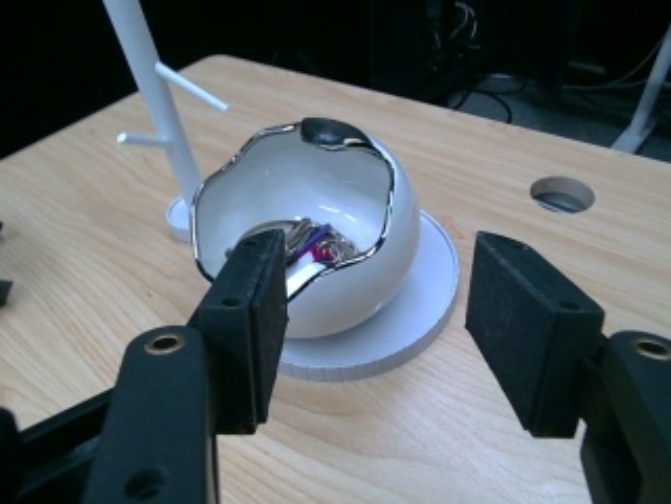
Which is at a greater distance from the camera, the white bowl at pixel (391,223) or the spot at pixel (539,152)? The spot at pixel (539,152).
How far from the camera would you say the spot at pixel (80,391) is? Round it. Approx. 12 in.
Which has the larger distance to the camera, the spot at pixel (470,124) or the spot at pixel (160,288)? The spot at pixel (470,124).
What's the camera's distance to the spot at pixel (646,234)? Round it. Approx. 13 in.
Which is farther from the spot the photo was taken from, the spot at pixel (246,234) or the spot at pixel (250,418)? The spot at pixel (246,234).
